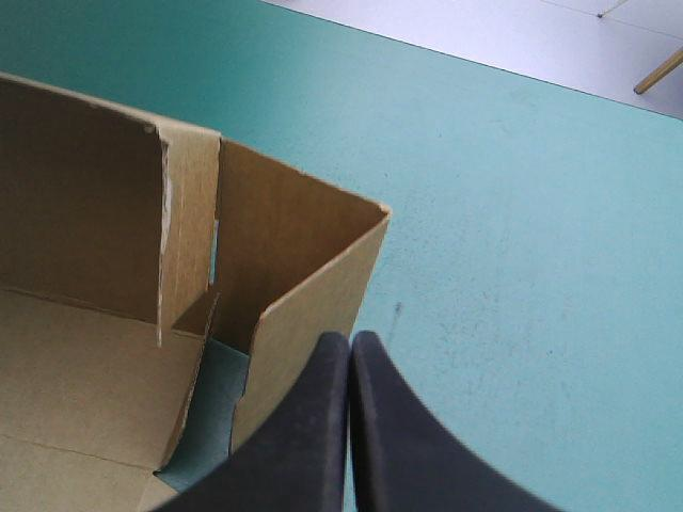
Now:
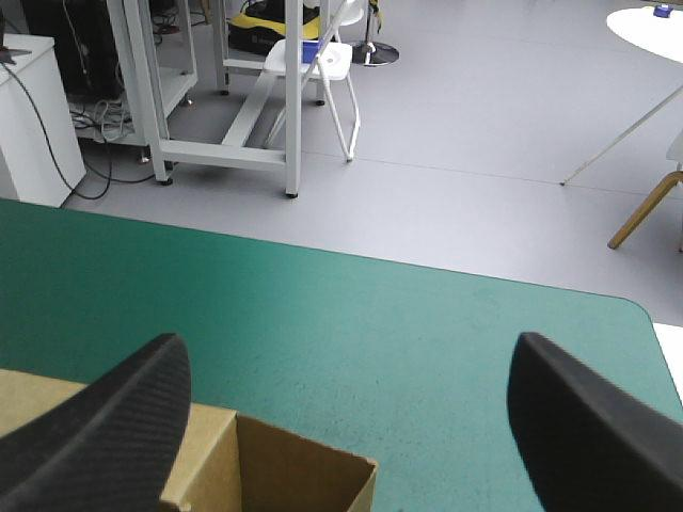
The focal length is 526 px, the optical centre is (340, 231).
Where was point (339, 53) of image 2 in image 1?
out of view
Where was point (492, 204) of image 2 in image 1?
[519, 30]
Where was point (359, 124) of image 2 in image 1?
out of view
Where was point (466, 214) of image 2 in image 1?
[489, 39]
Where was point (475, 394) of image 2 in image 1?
[496, 199]
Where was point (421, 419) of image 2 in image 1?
[431, 218]
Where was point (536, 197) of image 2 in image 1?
[568, 29]
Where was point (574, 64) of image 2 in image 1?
out of view
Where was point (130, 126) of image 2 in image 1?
out of view
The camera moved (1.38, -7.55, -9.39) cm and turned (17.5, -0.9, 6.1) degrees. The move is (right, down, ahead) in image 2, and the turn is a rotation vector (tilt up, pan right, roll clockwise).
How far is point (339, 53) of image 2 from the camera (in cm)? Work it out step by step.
Same point in image 1: out of view, so can't triangulate
Depth: about 231.0 cm
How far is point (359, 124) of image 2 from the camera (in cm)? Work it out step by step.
Same point in image 1: out of view, so can't triangulate
Depth: about 272.4 cm
